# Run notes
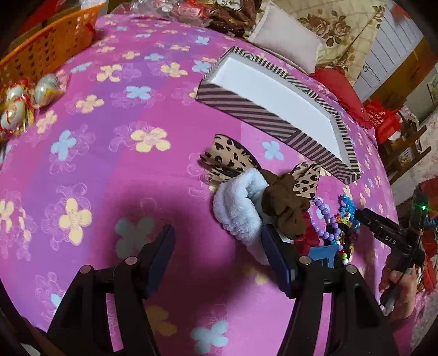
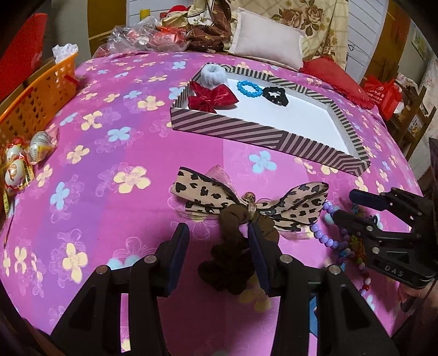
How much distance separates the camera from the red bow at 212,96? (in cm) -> 24.7 cm
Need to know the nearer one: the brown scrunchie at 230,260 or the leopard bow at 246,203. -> The brown scrunchie
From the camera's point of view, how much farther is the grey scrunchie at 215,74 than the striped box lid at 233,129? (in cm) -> 4.2 cm
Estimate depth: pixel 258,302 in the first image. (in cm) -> 13.3 cm
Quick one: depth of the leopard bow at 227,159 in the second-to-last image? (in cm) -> 15.3 cm
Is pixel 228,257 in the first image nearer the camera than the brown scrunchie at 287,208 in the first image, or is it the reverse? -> The brown scrunchie at 287,208 in the first image
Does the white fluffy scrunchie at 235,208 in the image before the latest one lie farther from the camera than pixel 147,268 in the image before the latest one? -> Yes
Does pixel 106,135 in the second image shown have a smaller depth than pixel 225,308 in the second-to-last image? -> No
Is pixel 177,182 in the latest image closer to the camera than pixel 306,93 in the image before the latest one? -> Yes
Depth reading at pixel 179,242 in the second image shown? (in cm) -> 9.4 cm
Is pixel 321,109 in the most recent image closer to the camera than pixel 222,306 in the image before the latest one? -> No
